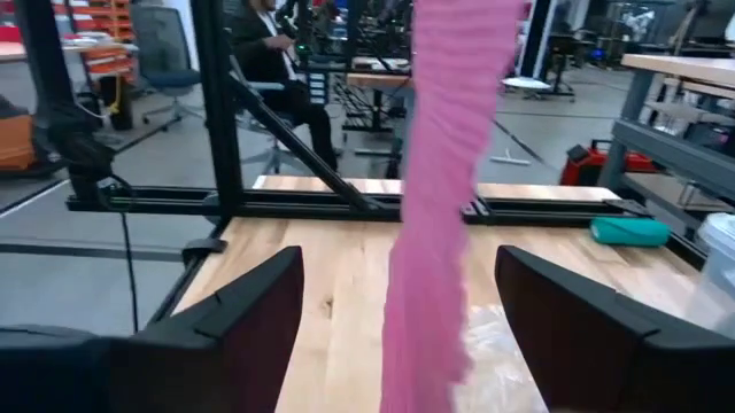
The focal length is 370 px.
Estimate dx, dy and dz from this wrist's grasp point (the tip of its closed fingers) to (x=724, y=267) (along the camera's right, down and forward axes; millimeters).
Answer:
(330, 43, 238)

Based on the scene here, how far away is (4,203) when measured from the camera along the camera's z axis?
7.246 ft

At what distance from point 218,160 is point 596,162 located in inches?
93.93

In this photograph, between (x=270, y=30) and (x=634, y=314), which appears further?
(x=270, y=30)

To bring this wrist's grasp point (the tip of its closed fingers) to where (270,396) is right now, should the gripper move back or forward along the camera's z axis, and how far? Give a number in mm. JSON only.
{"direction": "back", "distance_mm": 29}

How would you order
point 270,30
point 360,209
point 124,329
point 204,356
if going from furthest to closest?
point 270,30 > point 124,329 > point 360,209 > point 204,356

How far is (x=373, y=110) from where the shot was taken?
355.5 cm

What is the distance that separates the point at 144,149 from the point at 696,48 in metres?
4.855

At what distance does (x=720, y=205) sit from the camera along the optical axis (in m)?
1.478

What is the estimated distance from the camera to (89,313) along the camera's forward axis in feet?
4.835

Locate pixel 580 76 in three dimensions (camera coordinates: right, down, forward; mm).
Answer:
(3147, -1865, 5359)

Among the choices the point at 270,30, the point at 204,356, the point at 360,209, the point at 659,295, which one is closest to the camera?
the point at 204,356

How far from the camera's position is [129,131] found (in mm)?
3508

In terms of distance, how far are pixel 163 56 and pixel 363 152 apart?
2235 millimetres

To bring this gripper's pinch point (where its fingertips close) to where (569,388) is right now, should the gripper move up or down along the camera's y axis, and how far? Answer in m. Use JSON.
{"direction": "down", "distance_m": 0.019}

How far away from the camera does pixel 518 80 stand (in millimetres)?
3052

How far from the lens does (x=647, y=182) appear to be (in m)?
1.753

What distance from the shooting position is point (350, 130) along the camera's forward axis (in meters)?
3.653

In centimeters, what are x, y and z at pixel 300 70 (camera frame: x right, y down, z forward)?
(-39.1, -79.5, 220.0)

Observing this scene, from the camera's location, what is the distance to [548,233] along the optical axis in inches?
24.74

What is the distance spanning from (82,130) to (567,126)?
473.0cm

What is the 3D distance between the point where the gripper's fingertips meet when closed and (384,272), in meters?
0.414

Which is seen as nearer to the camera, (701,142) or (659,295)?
(659,295)

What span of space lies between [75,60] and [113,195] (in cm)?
347.3

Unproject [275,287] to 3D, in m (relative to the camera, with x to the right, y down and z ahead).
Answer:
(-0.020, 0.018, 0.079)

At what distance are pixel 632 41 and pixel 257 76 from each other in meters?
4.620
